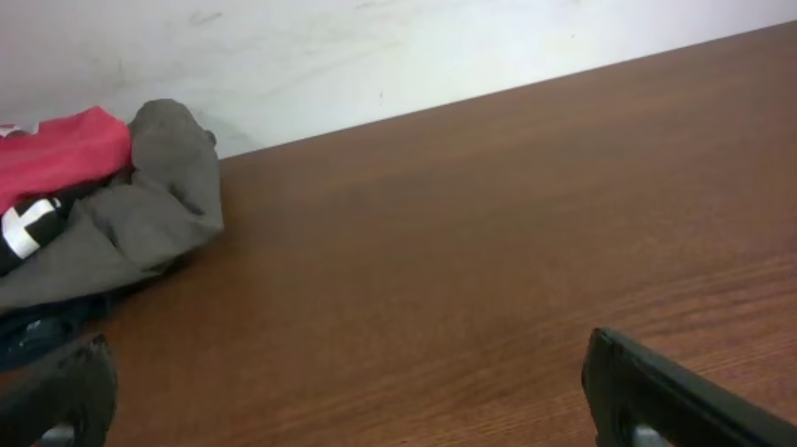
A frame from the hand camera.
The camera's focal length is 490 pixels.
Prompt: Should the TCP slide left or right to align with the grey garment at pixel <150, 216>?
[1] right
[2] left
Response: 2

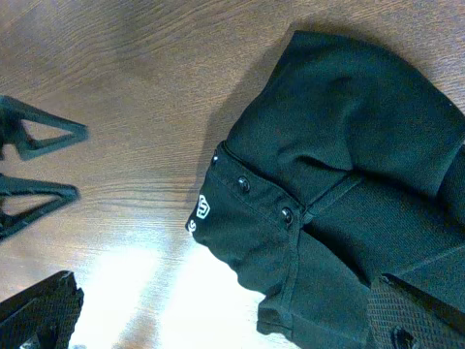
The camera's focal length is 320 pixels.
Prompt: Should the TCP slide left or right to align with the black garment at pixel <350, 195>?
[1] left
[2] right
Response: 2

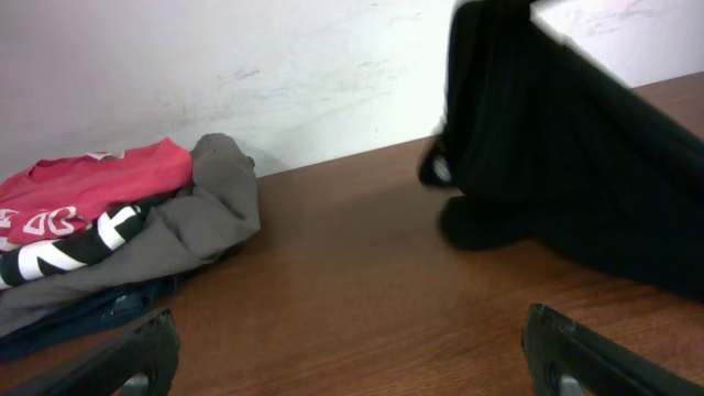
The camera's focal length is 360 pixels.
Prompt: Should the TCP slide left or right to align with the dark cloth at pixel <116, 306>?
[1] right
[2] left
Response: 2

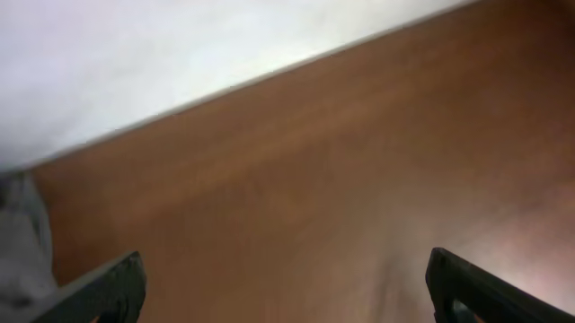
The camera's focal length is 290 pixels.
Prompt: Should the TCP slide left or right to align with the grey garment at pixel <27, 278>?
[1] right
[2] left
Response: 2

